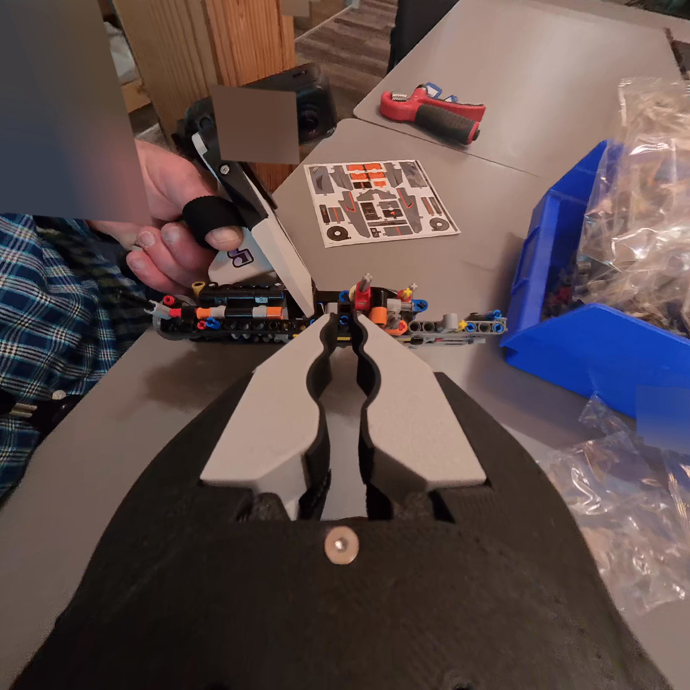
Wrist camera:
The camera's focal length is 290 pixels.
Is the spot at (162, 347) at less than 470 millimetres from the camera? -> Yes
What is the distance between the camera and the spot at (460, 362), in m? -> Somewhere near 0.261 metres.
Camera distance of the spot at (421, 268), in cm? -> Close to 31.0 centimetres.
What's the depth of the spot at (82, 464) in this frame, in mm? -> 198 millimetres.
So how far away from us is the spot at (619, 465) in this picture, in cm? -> The spot at (619, 465) sits about 22.4 centimetres away.
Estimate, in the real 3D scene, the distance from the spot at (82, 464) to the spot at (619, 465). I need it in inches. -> Somewhere around 15.5 inches.
